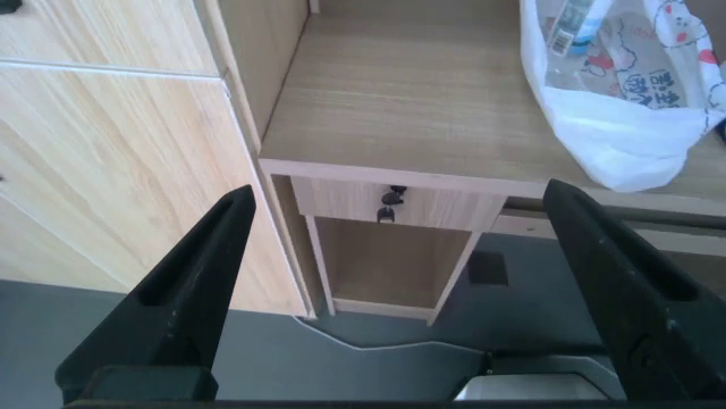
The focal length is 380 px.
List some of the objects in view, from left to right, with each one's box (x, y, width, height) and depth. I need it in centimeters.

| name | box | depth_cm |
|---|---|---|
| light wooden cabinet | [0, 66, 307, 249] | 50.8 |
| light wooden cabinet | [0, 0, 218, 76] | 33.2 |
| light wooden cabinet | [0, 198, 128, 94] | 83.4 |
| white plastic bag | [520, 0, 206, 192] | 50.5 |
| clear plastic bottle | [547, 0, 68, 90] | 47.3 |

